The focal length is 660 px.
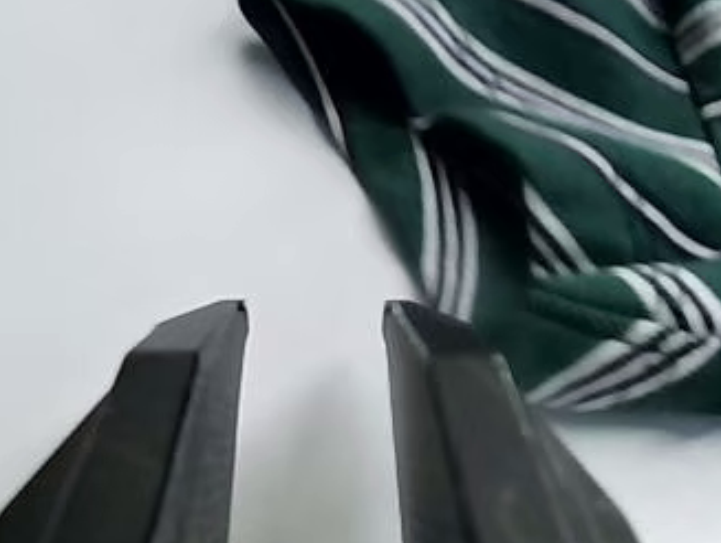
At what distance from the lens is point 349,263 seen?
13.8 cm

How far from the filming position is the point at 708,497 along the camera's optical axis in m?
0.125

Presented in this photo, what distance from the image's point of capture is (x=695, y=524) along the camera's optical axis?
12.2 cm

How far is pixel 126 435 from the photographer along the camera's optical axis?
0.064m

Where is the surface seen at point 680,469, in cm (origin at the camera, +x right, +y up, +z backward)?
(5.6, -3.5, -12.7)

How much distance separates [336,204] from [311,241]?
12mm

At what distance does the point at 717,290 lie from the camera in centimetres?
12.8

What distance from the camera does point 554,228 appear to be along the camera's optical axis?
0.441ft

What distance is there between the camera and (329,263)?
137 millimetres

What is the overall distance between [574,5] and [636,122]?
0.033 meters

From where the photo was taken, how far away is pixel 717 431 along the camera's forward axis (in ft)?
0.432

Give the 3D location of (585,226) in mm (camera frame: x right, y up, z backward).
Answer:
(44, 9, -135)

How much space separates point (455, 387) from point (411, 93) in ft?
0.304

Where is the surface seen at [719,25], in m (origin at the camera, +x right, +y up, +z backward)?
(0.088, 0.061, -0.174)

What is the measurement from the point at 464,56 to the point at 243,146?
5.6 cm

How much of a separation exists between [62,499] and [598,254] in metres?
0.107

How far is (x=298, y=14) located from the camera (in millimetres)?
154

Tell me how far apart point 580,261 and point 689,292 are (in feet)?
0.060
